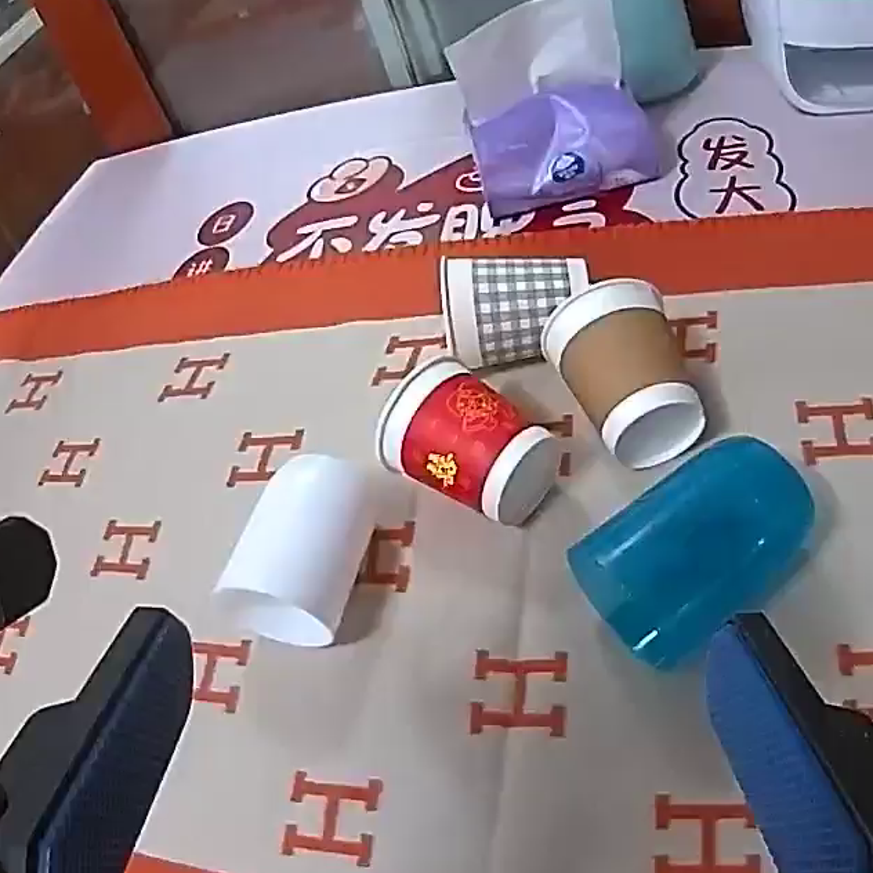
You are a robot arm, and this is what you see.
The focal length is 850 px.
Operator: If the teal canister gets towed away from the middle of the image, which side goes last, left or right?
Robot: Left.
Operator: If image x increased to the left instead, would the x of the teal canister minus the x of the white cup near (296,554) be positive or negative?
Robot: Negative.
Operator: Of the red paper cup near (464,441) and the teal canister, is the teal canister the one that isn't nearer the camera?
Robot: Yes.
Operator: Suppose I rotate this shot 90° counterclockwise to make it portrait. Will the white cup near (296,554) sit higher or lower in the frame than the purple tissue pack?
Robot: Lower.
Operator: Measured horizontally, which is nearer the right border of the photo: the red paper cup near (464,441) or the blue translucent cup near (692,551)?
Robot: The blue translucent cup.
